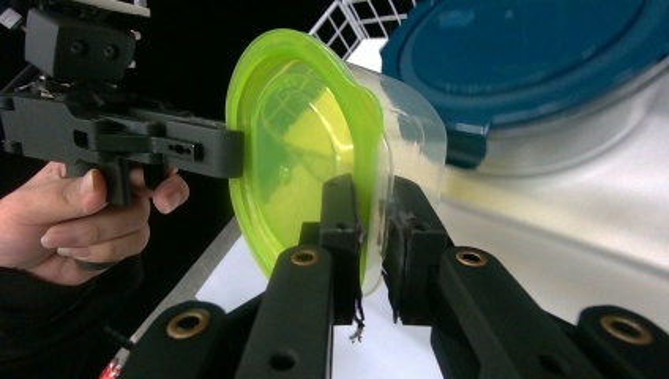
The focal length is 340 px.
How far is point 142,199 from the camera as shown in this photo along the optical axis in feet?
0.72

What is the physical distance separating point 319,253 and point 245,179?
109 millimetres

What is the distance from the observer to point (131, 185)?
21.1cm

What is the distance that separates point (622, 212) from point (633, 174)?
24 mm

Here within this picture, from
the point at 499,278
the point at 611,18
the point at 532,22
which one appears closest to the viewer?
the point at 499,278

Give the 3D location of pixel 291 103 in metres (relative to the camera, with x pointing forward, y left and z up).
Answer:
(0.126, 0.016, 0.031)

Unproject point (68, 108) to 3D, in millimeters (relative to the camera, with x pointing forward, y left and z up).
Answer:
(158, 123, 37)

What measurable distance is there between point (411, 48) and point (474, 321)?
0.651 ft

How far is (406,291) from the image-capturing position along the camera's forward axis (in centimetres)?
7.6

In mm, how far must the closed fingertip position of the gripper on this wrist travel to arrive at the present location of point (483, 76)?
109

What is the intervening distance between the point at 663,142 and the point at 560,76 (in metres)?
0.09

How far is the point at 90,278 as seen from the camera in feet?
0.81

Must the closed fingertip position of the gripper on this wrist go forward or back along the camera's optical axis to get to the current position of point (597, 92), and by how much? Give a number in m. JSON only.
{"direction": "forward", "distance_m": 0.022}

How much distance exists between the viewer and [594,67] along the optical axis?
14.1 centimetres

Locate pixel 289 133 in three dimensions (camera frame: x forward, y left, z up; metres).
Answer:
(0.133, 0.017, 0.022)

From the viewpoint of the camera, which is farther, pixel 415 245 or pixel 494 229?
pixel 494 229

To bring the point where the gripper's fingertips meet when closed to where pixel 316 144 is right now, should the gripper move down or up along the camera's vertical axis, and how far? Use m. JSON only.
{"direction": "up", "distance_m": 0.022}

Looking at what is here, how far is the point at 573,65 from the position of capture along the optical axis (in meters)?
0.15

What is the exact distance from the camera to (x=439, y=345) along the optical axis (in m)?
0.07

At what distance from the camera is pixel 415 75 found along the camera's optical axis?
0.20 metres

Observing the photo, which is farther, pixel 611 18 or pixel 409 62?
pixel 409 62

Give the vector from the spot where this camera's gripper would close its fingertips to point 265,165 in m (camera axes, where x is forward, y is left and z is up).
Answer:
(0.046, 0.040, 0.018)

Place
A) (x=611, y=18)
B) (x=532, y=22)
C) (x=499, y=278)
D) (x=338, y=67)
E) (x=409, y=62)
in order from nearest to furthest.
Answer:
1. (x=499, y=278)
2. (x=338, y=67)
3. (x=611, y=18)
4. (x=532, y=22)
5. (x=409, y=62)

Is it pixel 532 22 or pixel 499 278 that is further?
pixel 532 22

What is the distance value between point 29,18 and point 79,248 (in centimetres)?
12.4

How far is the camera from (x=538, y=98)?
5.80 inches

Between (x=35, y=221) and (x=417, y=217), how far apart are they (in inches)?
8.60
